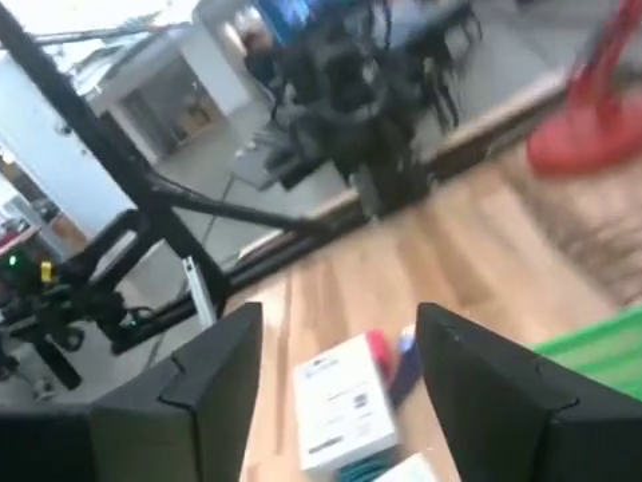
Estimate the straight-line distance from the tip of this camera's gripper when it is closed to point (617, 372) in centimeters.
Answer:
28.7

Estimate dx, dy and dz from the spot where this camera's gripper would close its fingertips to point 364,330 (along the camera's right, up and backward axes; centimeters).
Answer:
(4.4, -8.3, -39.8)

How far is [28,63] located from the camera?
61.4 centimetres

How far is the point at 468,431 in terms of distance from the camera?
8.3 centimetres

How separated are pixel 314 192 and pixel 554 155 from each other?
1.604 ft

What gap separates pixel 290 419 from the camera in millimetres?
456

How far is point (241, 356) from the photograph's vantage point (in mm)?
82

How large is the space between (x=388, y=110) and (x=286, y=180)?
0.503 m

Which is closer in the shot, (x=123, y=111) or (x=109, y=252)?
(x=109, y=252)

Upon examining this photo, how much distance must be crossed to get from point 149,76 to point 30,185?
1325 millimetres

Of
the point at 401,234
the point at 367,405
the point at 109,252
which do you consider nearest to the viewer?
the point at 367,405

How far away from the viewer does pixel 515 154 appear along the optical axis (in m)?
0.641

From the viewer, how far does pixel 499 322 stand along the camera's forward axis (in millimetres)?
415

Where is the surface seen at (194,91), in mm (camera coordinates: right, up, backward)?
(-1120, 1321, -3821)

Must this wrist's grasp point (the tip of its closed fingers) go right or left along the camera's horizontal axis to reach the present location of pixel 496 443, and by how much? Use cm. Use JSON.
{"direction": "right", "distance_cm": 2.4}

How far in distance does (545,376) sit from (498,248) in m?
0.457

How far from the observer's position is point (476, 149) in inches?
27.00

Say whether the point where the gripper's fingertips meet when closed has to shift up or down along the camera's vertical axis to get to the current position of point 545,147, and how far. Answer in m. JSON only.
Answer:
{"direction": "up", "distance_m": 0.136}

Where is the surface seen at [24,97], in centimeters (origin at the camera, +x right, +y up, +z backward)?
(-237.5, 115.4, -337.1)

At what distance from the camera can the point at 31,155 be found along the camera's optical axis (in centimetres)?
340.0

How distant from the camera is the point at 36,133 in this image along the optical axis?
11.233ft

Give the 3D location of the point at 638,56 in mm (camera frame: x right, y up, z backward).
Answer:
(420, 244, -595)

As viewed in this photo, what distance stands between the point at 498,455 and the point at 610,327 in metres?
0.278

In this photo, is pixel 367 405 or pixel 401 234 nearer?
pixel 367 405

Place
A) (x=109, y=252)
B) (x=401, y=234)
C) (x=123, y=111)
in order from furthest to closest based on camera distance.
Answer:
(x=123, y=111) → (x=109, y=252) → (x=401, y=234)

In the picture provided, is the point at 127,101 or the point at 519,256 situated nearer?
the point at 519,256
